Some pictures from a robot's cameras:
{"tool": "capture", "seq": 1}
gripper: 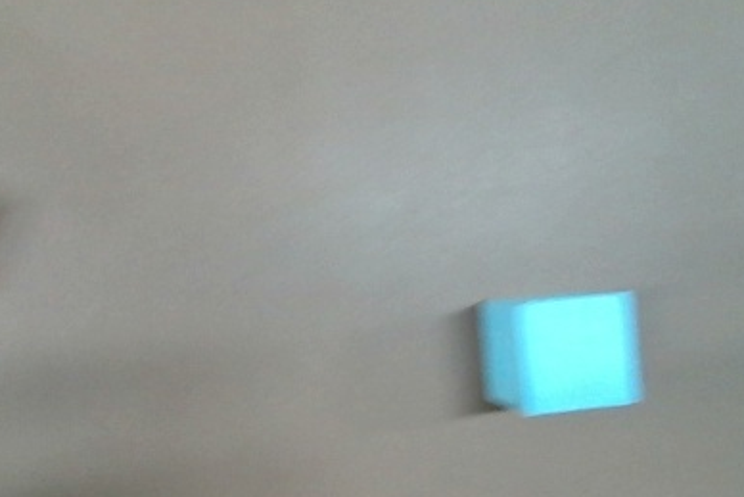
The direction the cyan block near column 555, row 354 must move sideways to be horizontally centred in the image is left.
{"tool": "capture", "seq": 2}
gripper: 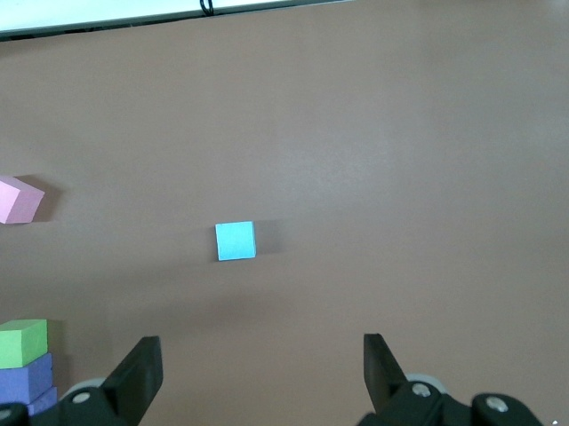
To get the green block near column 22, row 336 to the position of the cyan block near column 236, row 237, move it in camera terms 338 millimetres right, 158 millimetres up and 12 millimetres forward.
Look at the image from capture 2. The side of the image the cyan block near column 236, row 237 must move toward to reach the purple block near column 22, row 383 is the left.
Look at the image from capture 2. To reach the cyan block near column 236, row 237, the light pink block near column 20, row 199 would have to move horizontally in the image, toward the right.
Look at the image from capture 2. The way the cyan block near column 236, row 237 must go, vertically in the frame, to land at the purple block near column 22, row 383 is down.
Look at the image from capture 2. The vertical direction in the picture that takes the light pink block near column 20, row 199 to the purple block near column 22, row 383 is down.
